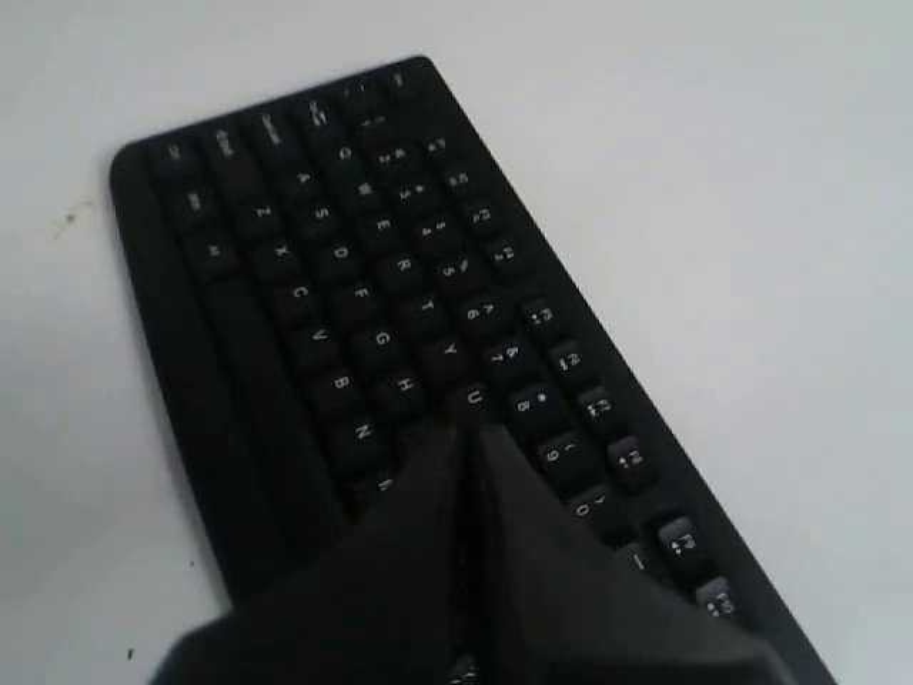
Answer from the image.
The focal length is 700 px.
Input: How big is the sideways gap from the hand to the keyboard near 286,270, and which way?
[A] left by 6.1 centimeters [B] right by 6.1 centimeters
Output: [A] left by 6.1 centimeters
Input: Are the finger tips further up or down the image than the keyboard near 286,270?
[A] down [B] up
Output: [A] down
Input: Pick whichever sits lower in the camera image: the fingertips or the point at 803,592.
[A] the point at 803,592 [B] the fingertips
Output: [A] the point at 803,592
